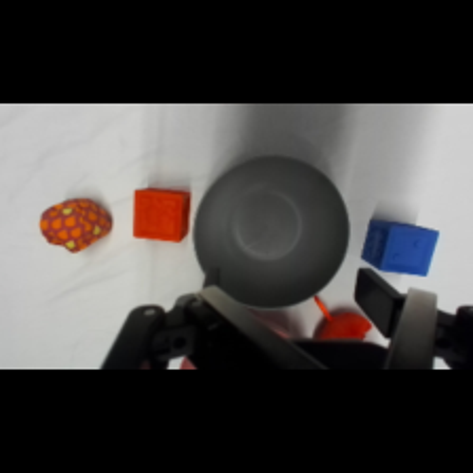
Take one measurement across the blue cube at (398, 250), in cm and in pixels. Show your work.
True size ≈ 5.6 cm
Opposite edges: (395, 271), (404, 223)
Apparent size = sqrt((404 - 395)^2 + (271 - 223)^2) = 49 px
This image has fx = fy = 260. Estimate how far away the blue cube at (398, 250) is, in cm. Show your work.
Distance = focal length * true size / apparent size = 260 * 5.6 / 49 = 29.7 cm
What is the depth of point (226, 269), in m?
0.324
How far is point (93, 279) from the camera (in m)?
0.357
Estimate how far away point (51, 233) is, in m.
0.288
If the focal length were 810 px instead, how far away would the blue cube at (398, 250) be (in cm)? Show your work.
Distance = focal length * true size / apparent size = 810 * 5.6 / 49 = 92.6 cm
